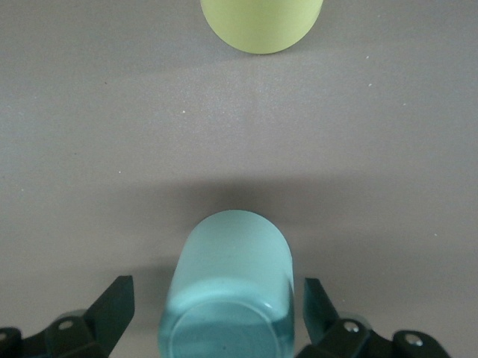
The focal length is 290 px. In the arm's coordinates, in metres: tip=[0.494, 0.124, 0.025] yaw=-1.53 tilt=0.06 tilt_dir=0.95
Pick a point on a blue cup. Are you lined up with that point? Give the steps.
Blue cup: pixel (229, 307)
Spot straight below the gripper: (221, 285)
Gap right in the picture ≈ 0.009 m
Gap up in the picture ≈ 0.015 m (as if seen from straight overhead; perspective puts the point's pixel below the landing spot)
Picture right, in the arm's axes = (cos(yaw), sin(yaw)) = (cos(-1.53), sin(-1.53)) = (0.041, -0.999)
Picture up, in the arm's axes = (-sin(yaw), cos(yaw)) = (0.999, 0.041)
Move = gap right * picture right + gap up * picture up = 0.009 * (0.041, -0.999) + 0.015 * (0.999, 0.041) = (0.015, -0.008) m
Goal = tip + move = (0.494, 0.124) + (0.015, -0.008) = (0.509, 0.116) m
Distance to move = sqrt(0.015^2 + (-0.008)^2) = 0.017 m
Lined up (within 0.02 m)? 0.017 < 0.02, so yes
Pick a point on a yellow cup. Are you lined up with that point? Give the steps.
Yellow cup: pixel (256, 26)
Spot straight below the gripper: (221, 285)
Gap right in the picture ≈ 0.021 m
Gap up in the picture ≈ 0.140 m
Picture right, in the arm's axes = (cos(yaw), sin(yaw)) = (cos(-1.53), sin(-1.53)) = (0.041, -0.999)
Picture up, in the arm's axes = (-sin(yaw), cos(yaw)) = (0.999, 0.041)
Move = gap right * picture right + gap up * picture up = 0.021 * (0.041, -0.999) + 0.140 * (0.999, 0.041) = (0.141, -0.015) m
Goal = tip + move = (0.494, 0.124) + (0.141, -0.015) = (0.635, 0.109) m
Distance to move = sqrt(0.141^2 + (-0.015)^2) = 0.142 m
Lined up (within 0.02 m)? 0.142 >= 0.02, so no
